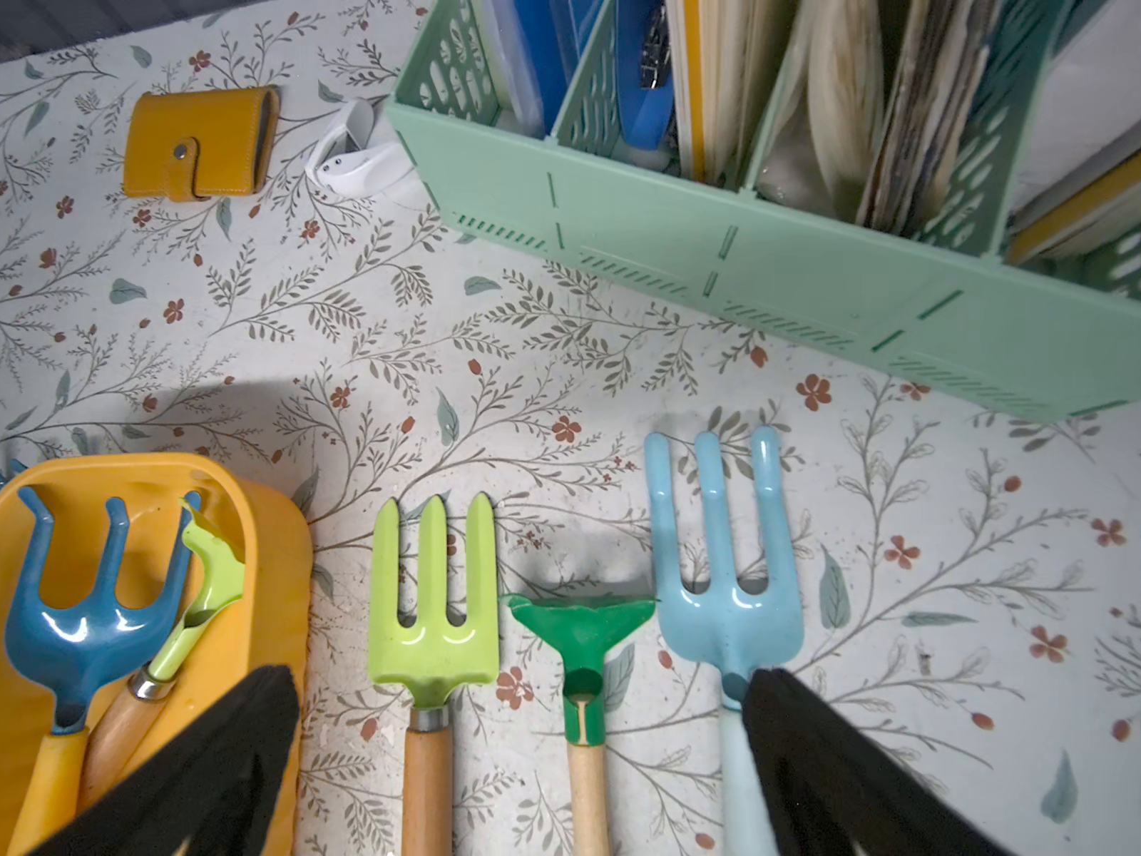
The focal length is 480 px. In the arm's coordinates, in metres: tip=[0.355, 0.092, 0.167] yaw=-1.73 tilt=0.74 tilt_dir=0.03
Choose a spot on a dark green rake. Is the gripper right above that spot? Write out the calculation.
Dark green rake: at (580, 629)
Spot straight below the gripper: (580, 612)
Error right in the image: about -0.001 m
Error up in the image: about -0.008 m
Image right, in the arm's axes = (cos(yaw), sin(yaw)) = (cos(-1.73), sin(-1.73)) = (-0.159, -0.987)
Image up, in the arm's axes = (-sin(yaw), cos(yaw)) = (0.987, -0.159)
Move = error right * image right + error up * image up = -0.001 * (-0.159, -0.987) + (-0.008) * (0.987, -0.159) = (-0.008, 0.002) m
Goal = tip + move = (0.355, 0.092) + (-0.008, 0.002) = (0.347, 0.094) m
Length of the move = sqrt((-0.008)^2 + 0.002^2) = 0.008 m
Lined up (within 0.02 m)? 0.008 < 0.02, so yes
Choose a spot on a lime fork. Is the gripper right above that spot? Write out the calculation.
Lime fork: at (431, 629)
Spot straight below the gripper: (580, 612)
Error right in the image: about -0.080 m
Error up in the image: about -0.011 m
Image right, in the arm's axes = (cos(yaw), sin(yaw)) = (cos(-1.73), sin(-1.73)) = (-0.159, -0.987)
Image up, in the arm's axes = (-sin(yaw), cos(yaw)) = (0.987, -0.159)
Move = error right * image right + error up * image up = -0.080 * (-0.159, -0.987) + (-0.011) * (0.987, -0.159) = (0.002, 0.081) m
Goal = tip + move = (0.355, 0.092) + (0.002, 0.081) = (0.357, 0.173) m
Length of the move = sqrt(0.002^2 + 0.081^2) = 0.081 m
Lined up (within 0.02 m)? 0.081 >= 0.02, so no
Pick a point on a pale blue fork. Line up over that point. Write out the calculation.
Pale blue fork: at (726, 615)
Spot straight below the gripper: (580, 612)
Error right in the image: about 0.069 m
Error up in the image: about -0.001 m
Image right, in the arm's axes = (cos(yaw), sin(yaw)) = (cos(-1.73), sin(-1.73)) = (-0.159, -0.987)
Image up, in the arm's axes = (-sin(yaw), cos(yaw)) = (0.987, -0.159)
Move = error right * image right + error up * image up = 0.069 * (-0.159, -0.987) + (-0.001) * (0.987, -0.159) = (-0.012, -0.068) m
Goal = tip + move = (0.355, 0.092) + (-0.012, -0.068) = (0.343, 0.024) m
Length of the move = sqrt((-0.012)^2 + (-0.068)^2) = 0.069 m
Lined up already (within 0.02 m)? 0.069 >= 0.02, so no
